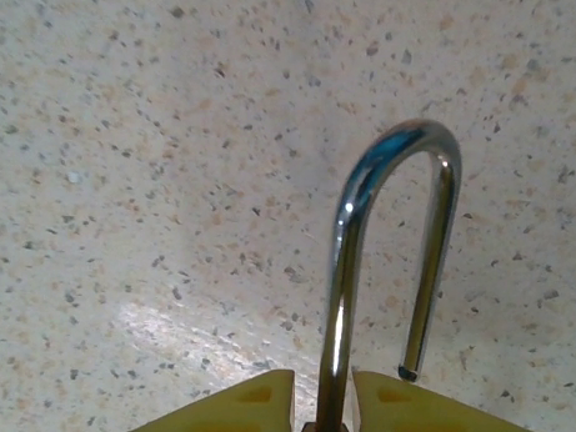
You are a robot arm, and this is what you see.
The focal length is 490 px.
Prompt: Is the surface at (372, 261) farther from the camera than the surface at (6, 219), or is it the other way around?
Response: The surface at (6, 219).

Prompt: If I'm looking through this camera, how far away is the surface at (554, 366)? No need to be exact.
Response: Roughly 12 cm.

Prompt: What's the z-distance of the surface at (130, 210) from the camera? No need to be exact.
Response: Roughly 16 cm.

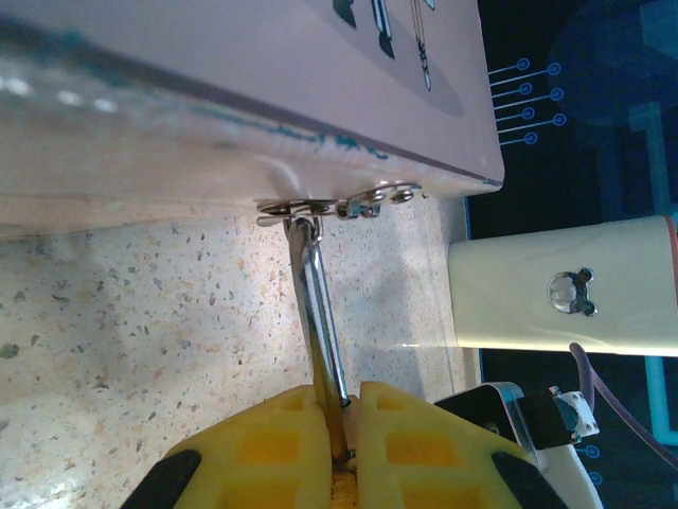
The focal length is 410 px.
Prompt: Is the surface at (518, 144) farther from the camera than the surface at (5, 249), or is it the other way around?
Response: The surface at (518, 144).

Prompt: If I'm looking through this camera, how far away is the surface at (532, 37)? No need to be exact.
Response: Roughly 59 cm.

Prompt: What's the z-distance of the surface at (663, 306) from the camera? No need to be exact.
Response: Roughly 36 cm.

